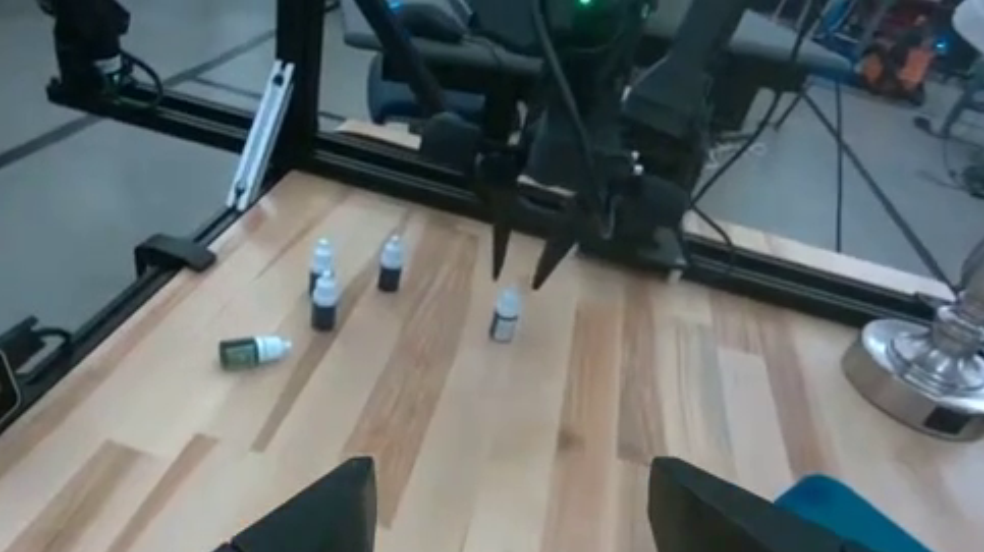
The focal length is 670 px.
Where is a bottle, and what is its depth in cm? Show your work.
Pixel: (247, 353)
Endpoints: (221, 356), (289, 348)
Size in pixels = sqrt((289 - 221)^2 + (356 - 348)^2) = 68 px
Physical size ≈ 4.7 cm
Depth = focal length * physical size / size in pixels = 670 * 4.7 / 68 = 46.3 cm
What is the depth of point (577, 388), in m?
0.513
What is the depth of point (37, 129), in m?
2.386
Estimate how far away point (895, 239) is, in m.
3.168
